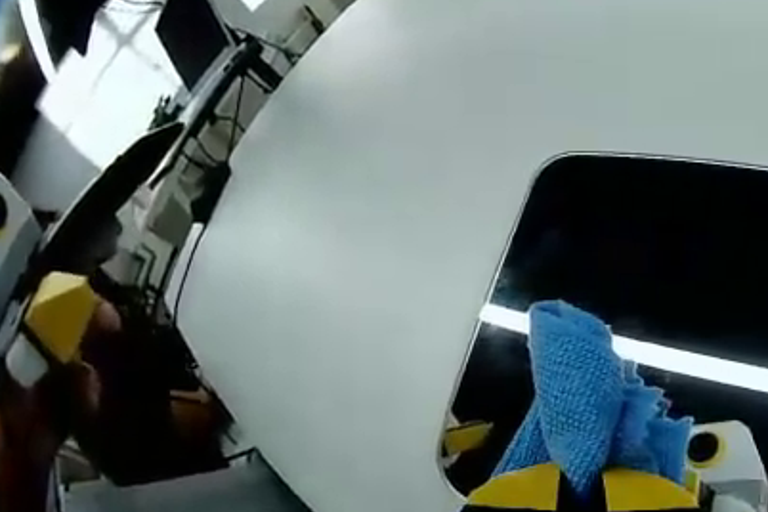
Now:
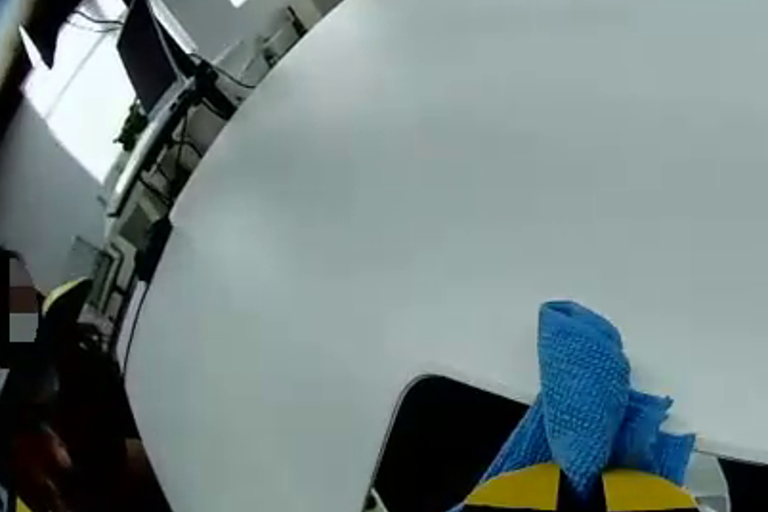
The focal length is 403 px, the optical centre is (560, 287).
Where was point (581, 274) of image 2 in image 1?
[665, 85]
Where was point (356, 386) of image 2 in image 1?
[471, 191]
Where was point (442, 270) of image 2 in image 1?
[547, 100]
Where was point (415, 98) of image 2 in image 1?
[491, 14]
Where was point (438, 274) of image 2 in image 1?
[544, 102]
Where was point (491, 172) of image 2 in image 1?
[577, 43]
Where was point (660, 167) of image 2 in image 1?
[709, 28]
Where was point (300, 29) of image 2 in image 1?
[320, 26]
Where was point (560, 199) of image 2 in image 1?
[638, 49]
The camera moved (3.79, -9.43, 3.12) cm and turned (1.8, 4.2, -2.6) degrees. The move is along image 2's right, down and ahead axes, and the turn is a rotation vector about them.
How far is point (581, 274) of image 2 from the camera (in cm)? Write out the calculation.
In image 1: (665, 85)
Lens distortion: too large to triangulate
Estimated depth ≈ 16.8 cm
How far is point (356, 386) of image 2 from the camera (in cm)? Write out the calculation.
In image 1: (471, 191)
Lens distortion: too large to triangulate
Estimated depth ≈ 17.1 cm
